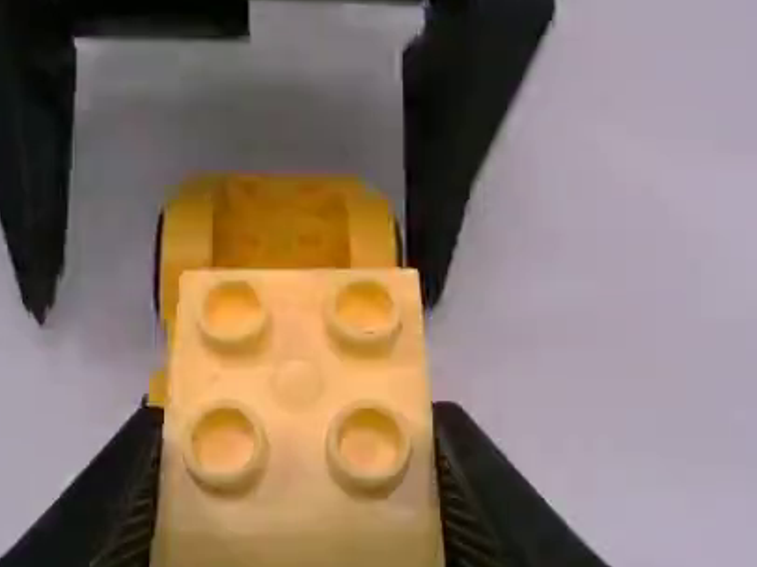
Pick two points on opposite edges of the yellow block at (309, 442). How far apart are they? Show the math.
Physical size ≈ 3.1 cm
Opposite edges: (165, 442), (431, 442)
Size in the image = 431 − 165 = 266 px
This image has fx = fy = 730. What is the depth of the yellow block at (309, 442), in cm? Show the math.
Distance from the camera = focal length × physical size / size in the image = 730 × 3.1 / 266 = 8.5 cm
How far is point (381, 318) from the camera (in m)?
0.09
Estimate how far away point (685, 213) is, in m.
0.23
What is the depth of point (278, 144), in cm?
23.0
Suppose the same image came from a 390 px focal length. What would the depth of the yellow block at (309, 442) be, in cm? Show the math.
Distance from the camera = focal length × physical size / size in the image = 390 × 3.1 / 266 = 4.5 cm
